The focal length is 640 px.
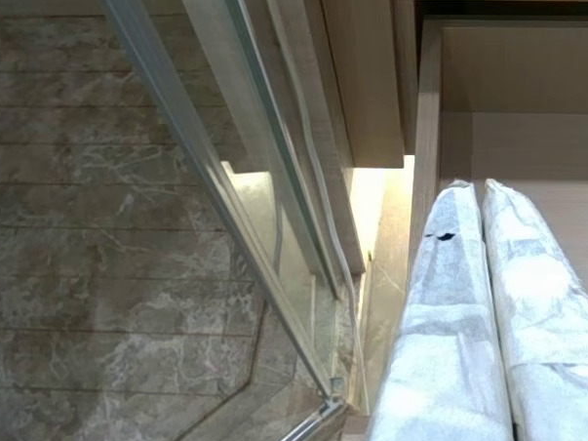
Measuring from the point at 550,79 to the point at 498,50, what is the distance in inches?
2.58

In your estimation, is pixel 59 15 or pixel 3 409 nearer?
pixel 3 409

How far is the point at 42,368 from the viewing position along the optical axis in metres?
0.815

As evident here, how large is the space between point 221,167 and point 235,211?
3.2 cm

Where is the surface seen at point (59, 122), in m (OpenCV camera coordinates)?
(-0.335, -0.144, 1.031)

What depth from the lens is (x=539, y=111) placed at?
621 mm

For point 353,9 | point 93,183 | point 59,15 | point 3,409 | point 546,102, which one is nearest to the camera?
point 353,9

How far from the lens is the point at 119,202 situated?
3.070 ft

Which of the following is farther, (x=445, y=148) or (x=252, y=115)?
(x=445, y=148)

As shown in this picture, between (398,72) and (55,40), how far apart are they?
0.738 m

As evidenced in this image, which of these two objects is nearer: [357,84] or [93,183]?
[357,84]

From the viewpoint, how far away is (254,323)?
0.808 metres

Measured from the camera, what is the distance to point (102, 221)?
0.922 metres

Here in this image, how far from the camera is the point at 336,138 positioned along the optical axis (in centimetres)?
60.9

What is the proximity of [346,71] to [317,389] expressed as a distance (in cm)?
35.1

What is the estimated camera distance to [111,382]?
788 millimetres

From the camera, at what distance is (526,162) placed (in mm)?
596

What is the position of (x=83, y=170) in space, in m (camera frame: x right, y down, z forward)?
(-0.287, -0.070, 0.975)

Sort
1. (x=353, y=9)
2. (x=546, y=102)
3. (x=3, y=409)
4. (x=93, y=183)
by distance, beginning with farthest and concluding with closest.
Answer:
(x=93, y=183), (x=3, y=409), (x=546, y=102), (x=353, y=9)

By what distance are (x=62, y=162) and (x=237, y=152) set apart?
0.620m

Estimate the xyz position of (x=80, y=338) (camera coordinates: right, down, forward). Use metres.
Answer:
(-0.249, 0.142, 0.828)

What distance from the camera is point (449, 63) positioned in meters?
0.588

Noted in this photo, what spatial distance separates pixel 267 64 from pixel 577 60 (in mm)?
289
